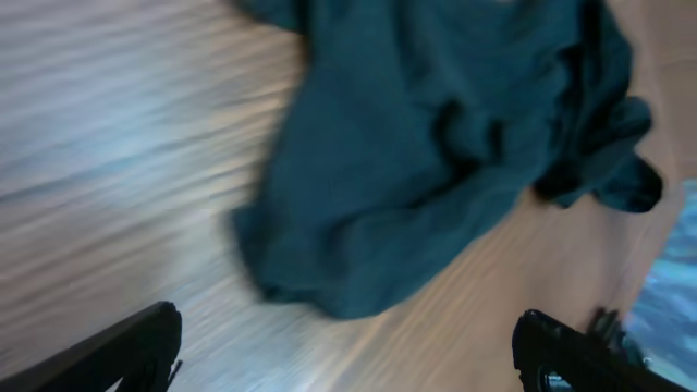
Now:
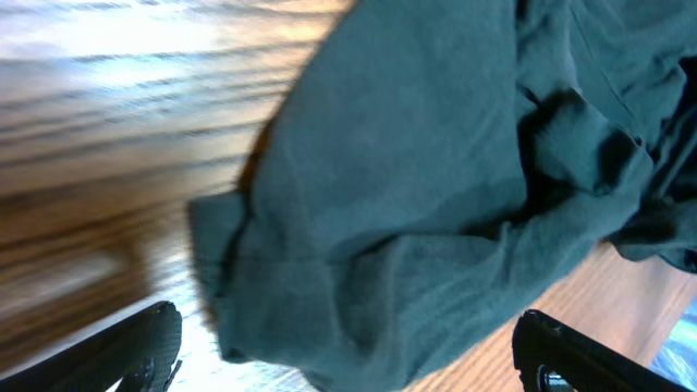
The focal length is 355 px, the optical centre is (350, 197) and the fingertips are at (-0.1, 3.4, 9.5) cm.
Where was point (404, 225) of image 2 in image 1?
[360, 209]
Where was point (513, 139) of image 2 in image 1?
[428, 140]
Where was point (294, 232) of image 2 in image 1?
[287, 225]
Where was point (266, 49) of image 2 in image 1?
[250, 120]
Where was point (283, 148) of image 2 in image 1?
[274, 175]
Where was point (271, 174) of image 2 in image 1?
[271, 191]
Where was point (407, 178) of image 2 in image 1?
[356, 178]
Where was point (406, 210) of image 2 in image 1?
[362, 199]
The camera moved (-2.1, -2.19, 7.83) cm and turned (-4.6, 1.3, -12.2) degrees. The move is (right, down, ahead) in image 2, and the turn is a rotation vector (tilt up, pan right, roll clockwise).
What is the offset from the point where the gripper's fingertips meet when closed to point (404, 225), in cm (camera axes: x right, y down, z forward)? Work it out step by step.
In image 1: (360, 209)
Lens distortion: small
Corrected for the turn = (360, 209) rotated by (4.6, -1.3, 12.2) degrees = (352, 182)
Shift in x = 352 - 404 = -52 px
Pixels from centre = 352 - 350 = 2 px
Depth = (focal length * move right - pixels from centre * move ahead) / shift = (355 * (-2.1) - 2 * 7.83) / (-52) = (-745.5 - 15.66) / (-52) = -761.16 / (-52) = 14.6 cm
Right of the camera = (x - centre x) * depth / focal length = (404 - 350) * 14.6 / 355 = 2.2 cm
Down from the camera = (y - centre y) * depth / focal length = (225 - 197) * 14.6 / 355 = 1.2 cm
Offset = (right, down, depth) - fingertips = (2.2, 1.2, 14.6) - (-0.1, 3.4, 9.5) = (2.3, -2.2, 5.1) cm
Would closing now pinch that exact spot? no
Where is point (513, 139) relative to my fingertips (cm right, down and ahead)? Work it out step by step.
In image 1: (428, 140)
Lens distortion: small
Corrected for the turn = (428, 140) rotated by (4.6, -1.3, 12.2) degrees = (434, 128)
Shift in x = 434 - 513 = -79 px
Pixels from centre = 434 - 350 = 84 px
Depth = (focal length * move right - pixels from centre * move ahead) / shift = (355 * (-2.1) - 84 * 7.83) / (-79) = (-745.5 - 657.72) / (-79) = -1403.22 / (-79) = 17.8 cm
Right of the camera = (x - centre x) * depth / focal length = (513 - 350) * 17.8 / 355 = 8.2 cm
Down from the camera = (y - centre y) * depth / focal length = (139 - 197) * 17.8 / 355 = -2.9 cm
Offset = (right, down, depth) - fingertips = (8.2, -2.9, 17.8) - (-0.1, 3.4, 9.5) = (8.3, -6.3, 8.3) cm
Would closing now pinch that exact spot? no
